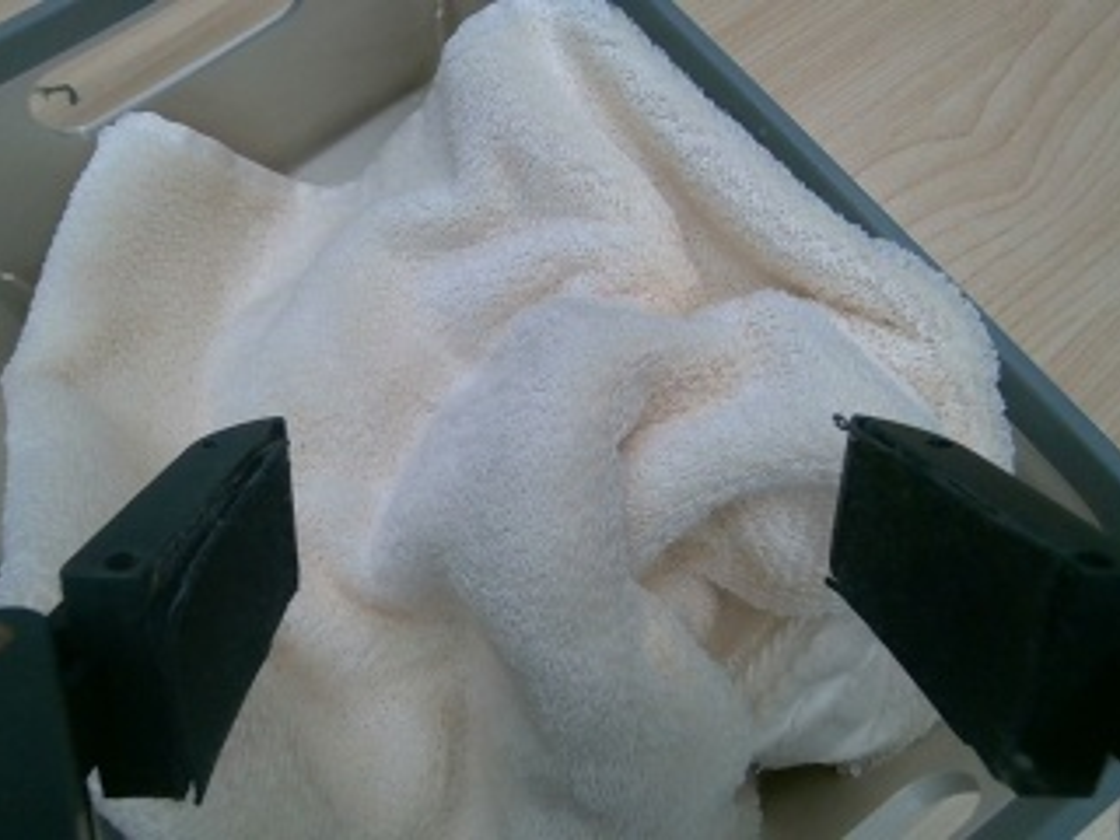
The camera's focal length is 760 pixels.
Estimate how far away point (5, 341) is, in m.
0.213
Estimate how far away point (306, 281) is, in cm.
19.9
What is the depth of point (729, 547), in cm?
15.6
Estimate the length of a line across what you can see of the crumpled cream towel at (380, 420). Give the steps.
True size ~ 21.7 cm
Opposite edges: (8, 420), (1009, 420)
Apparent size = 1009 - 8 = 1001 px
